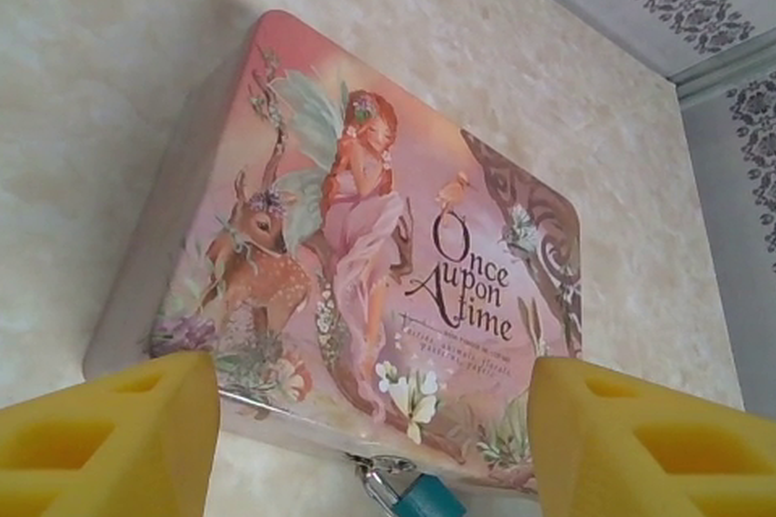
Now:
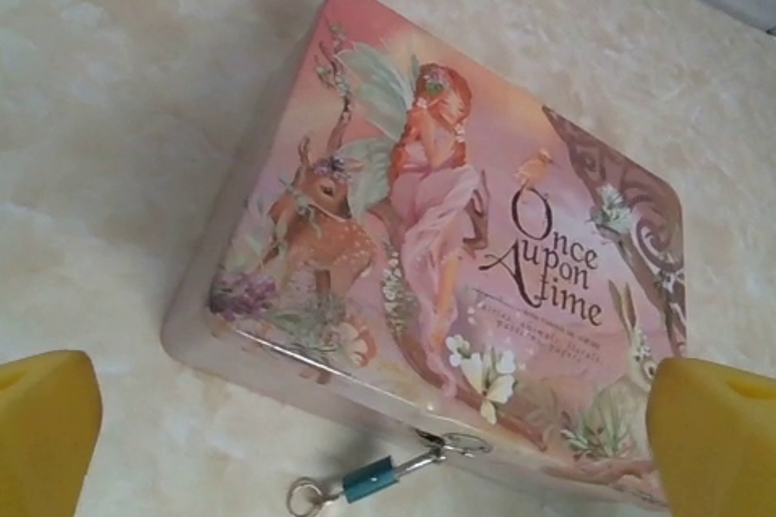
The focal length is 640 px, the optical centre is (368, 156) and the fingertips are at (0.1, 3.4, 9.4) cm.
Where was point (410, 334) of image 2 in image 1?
[343, 364]
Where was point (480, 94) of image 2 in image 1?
[405, 120]
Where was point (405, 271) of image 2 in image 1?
[337, 302]
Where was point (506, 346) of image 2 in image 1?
[429, 367]
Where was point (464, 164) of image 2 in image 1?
[390, 191]
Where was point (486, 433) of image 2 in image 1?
[412, 453]
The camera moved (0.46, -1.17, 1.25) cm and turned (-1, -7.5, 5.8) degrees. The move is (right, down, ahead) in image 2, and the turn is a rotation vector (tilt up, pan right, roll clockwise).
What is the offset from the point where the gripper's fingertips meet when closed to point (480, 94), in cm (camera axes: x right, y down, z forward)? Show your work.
Match in image 1: (405, 120)
Lens distortion: small
Without the rotation = (405, 120) rotated by (1, 7.5, -5.8) degrees = (486, 100)
Parallax in x = 486 - 480 = 6 px, too small to triangulate
Estimated depth ~ 32.9 cm
Right of the camera = (x - centre x) * depth / focal length = (480 - 368) * 32.9 / 640 = 5.8 cm
Down from the camera = (y - centre y) * depth / focal length = (94 - 156) * 32.9 / 640 = -3.2 cm
From the fingertips = (right, down, depth) - fingertips = (5.8, -3.2, 32.9) - (0.1, 3.4, 9.4) = (5.7, -6.6, 23.5) cm
Is that point where the fingertips would close? no
